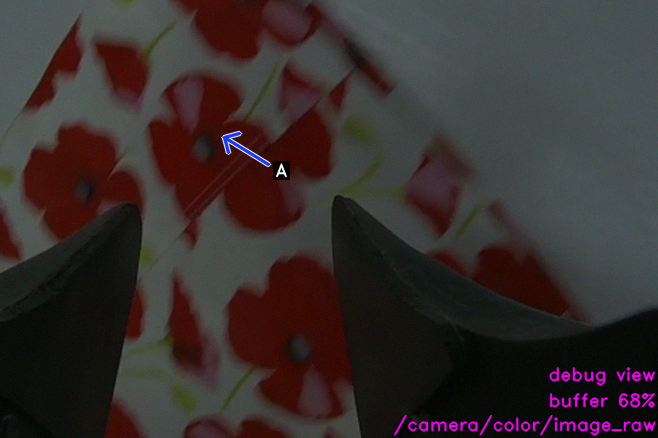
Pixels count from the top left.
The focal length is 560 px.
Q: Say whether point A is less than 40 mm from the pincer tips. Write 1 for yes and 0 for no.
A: 0
